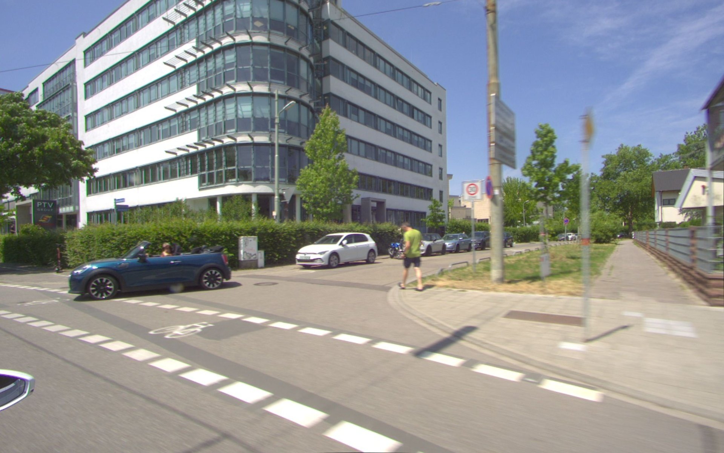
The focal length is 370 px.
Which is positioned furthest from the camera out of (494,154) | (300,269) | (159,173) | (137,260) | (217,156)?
(159,173)

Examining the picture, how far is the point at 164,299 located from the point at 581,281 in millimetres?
10433

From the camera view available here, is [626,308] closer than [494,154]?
Yes

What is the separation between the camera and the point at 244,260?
52.0 ft

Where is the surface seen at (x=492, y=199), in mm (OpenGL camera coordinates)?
(3304, 819, -9433)

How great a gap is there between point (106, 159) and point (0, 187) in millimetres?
20317

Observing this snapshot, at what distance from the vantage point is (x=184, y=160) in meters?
27.0

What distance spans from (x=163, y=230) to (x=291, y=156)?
467 inches

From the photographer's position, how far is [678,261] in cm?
1086

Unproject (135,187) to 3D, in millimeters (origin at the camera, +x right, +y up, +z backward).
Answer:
(-19366, 3776, -31575)

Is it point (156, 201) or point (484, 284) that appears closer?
point (484, 284)

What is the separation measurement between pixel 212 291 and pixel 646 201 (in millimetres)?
84303

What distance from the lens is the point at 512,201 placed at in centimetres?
7254

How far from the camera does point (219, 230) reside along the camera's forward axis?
15412 mm

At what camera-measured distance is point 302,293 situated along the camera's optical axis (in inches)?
371

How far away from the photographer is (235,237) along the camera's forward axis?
51.8 feet

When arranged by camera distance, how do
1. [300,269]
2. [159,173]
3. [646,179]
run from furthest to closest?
[646,179]
[159,173]
[300,269]

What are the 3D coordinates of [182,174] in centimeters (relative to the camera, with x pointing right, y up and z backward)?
(-1314, 412, -2707)

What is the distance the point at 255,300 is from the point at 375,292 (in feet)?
9.74

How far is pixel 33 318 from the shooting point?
7.06 meters

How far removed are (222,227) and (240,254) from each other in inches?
53.2

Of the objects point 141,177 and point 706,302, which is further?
point 141,177

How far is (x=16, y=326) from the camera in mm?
6439
